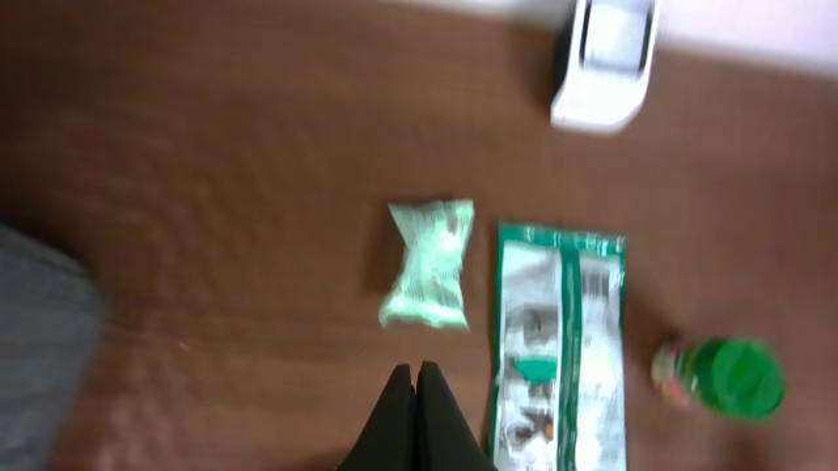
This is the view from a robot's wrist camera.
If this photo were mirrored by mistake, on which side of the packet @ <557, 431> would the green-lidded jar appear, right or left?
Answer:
left
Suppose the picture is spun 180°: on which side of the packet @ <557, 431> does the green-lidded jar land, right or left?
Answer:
left
